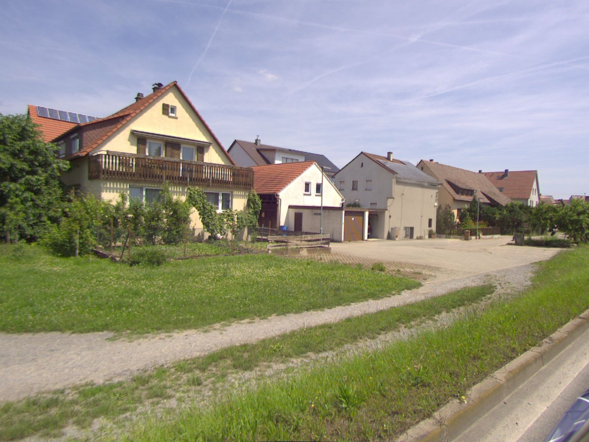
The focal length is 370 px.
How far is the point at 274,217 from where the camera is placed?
101ft

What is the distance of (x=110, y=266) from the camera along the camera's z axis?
35.9 ft

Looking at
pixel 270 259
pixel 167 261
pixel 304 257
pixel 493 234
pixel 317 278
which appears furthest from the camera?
pixel 493 234

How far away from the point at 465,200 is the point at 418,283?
1992 inches

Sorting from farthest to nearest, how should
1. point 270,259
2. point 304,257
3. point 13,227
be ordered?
point 13,227 > point 304,257 > point 270,259

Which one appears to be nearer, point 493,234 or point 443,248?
point 443,248

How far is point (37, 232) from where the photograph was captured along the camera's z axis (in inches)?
682

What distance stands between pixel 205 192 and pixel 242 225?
2.91 metres

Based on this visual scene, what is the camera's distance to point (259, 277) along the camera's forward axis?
381 inches

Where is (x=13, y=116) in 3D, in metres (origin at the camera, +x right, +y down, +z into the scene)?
(-13.37, -4.77, 17.38)

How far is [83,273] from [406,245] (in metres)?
20.1

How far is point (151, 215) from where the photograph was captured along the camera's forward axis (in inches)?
702

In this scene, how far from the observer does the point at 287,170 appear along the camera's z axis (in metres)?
33.6

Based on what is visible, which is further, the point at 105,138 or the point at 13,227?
the point at 105,138

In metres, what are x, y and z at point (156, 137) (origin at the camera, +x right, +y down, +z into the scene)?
(-8.14, -4.71, 21.52)

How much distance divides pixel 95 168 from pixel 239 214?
800cm

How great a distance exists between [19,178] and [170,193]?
735 centimetres

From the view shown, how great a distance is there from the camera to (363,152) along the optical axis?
4443cm

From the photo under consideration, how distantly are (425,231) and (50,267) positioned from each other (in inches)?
1357

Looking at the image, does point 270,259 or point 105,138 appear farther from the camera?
point 105,138

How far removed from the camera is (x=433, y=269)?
13.4m

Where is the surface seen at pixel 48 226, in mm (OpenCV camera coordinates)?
(-11477, 259, 17077)

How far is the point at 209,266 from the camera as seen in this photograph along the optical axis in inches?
440
